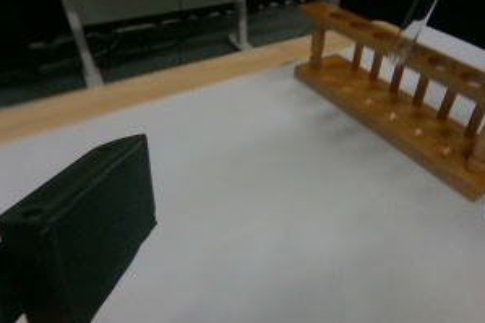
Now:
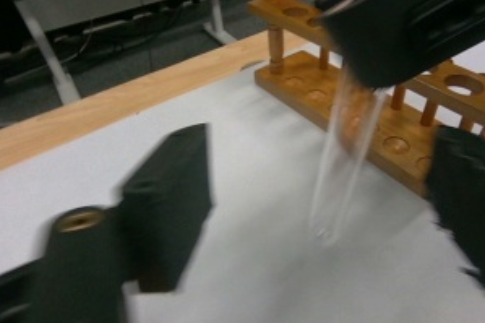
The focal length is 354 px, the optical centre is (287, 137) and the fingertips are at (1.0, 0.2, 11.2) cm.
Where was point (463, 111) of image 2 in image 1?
[477, 98]
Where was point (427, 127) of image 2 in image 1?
[442, 121]
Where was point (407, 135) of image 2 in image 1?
[425, 126]
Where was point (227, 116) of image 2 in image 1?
[269, 99]
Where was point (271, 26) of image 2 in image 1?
[317, 28]
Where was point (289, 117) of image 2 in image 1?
[323, 105]
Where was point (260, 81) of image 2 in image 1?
[299, 75]
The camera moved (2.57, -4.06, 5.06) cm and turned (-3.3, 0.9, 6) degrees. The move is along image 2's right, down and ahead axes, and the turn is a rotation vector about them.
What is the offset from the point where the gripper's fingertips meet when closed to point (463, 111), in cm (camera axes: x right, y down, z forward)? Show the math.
Same point in image 1: (477, 98)
Lens distortion: small
With the camera's turn undone = (477, 98) rotated by (3.3, -0.9, -6) degrees = (466, 58)
Parallax in y = 58 − 111 = -53 px
Pixels from centre = 58 − 137 = -79 px
Depth = (focal length × move down − pixels from centre × move ahead) ÷ parallax = (354 × (-4.06) − (-79) × 5.06) ÷ (-53) = (-1437.24 − (-399.74)) ÷ (-53) = -1037.5 ÷ (-53) = 19.6 cm
Right of the camera = (x − centre x) × depth ÷ focal length = (463 − 287) × 19.6 ÷ 354 = 9.7 cm
Down from the camera = (y − centre y) × depth ÷ focal length = (111 − 137) × 19.6 ÷ 354 = -1.4 cm
From the fingertips = (right, down, depth) − fingertips = (9.7, -1.4, 19.6) − (1.0, 0.2, 11.2) = (8.7, -1.6, 8.4) cm
Would the fingertips close on that exact spot? no
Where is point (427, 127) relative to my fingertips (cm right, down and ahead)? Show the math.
Same point in image 1: (442, 121)
Lens distortion: small
With the camera's turn undone = (442, 121) rotated by (3.3, -0.9, -6) degrees = (433, 85)
Parallax in y = 85 − 127 = -42 px
Pixels from centre = 85 − 137 = -52 px
Depth = (focal length × move down − pixels from centre × move ahead) ÷ parallax = (354 × (-4.06) − (-52) × 5.06) ÷ (-42) = (-1437.24 − (-263.12)) ÷ (-42) = -1174.12 ÷ (-42) = 28.0 cm
Right of the camera = (x − centre x) × depth ÷ focal length = (427 − 287) × 28.0 ÷ 354 = 11.1 cm
Down from the camera = (y − centre y) × depth ÷ focal length = (127 − 137) × 28.0 ÷ 354 = -0.8 cm
From the fingertips = (right, down, depth) − fingertips = (11.1, -0.8, 28.0) − (1.0, 0.2, 11.2) = (10.1, -1.0, 16.8) cm
Would the fingertips close on that exact spot? no
